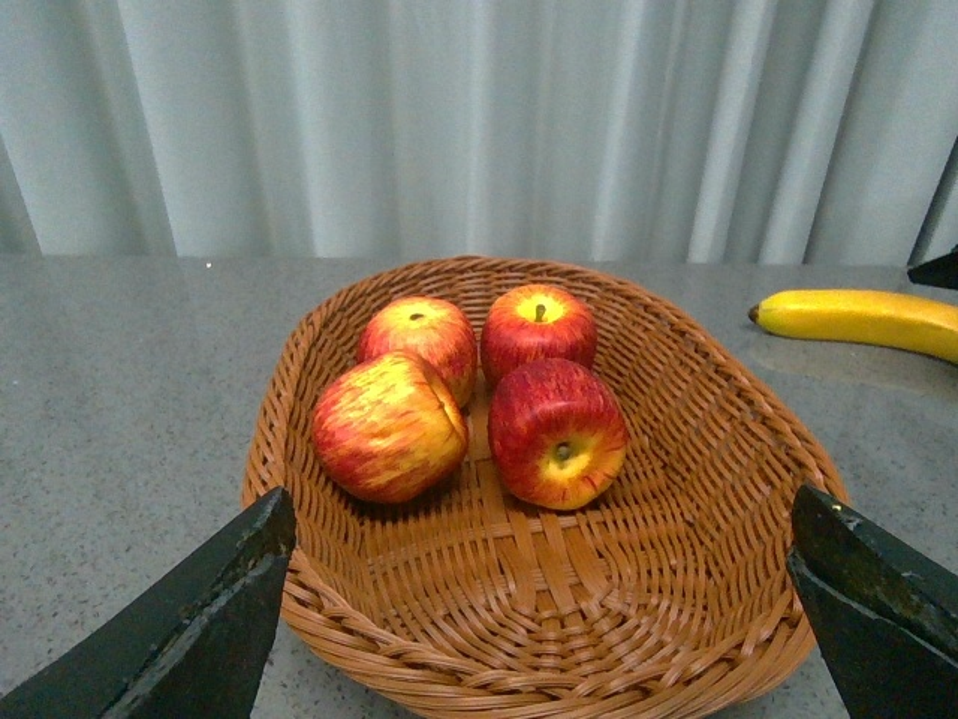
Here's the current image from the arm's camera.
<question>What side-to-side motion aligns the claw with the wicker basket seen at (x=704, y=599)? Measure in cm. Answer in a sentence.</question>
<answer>With respect to the gripper tips, the lateral displacement of the wicker basket seen at (x=704, y=599) is 8.4 cm to the right.</answer>
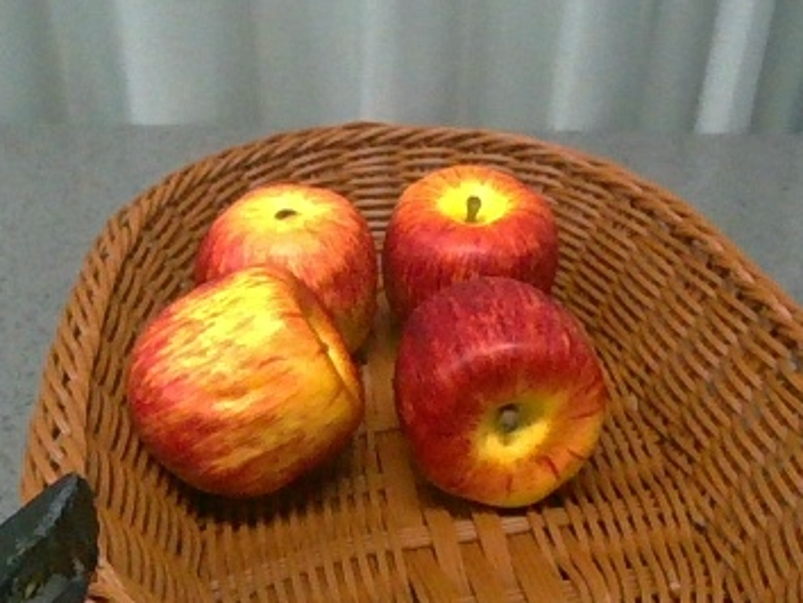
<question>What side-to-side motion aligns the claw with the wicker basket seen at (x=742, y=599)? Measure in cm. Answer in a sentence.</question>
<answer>With respect to the gripper tips, the lateral displacement of the wicker basket seen at (x=742, y=599) is 9.4 cm to the right.</answer>
